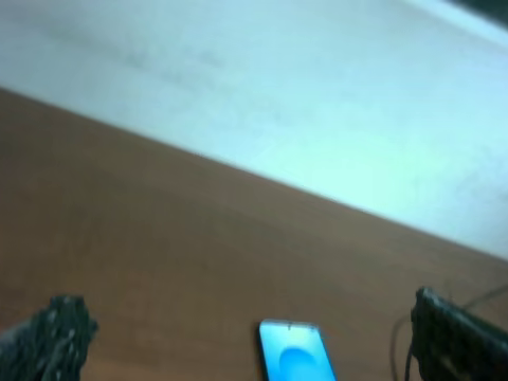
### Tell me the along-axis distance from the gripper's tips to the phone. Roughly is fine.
175 mm

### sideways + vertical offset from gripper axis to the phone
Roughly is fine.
Right 39 mm, then down 222 mm

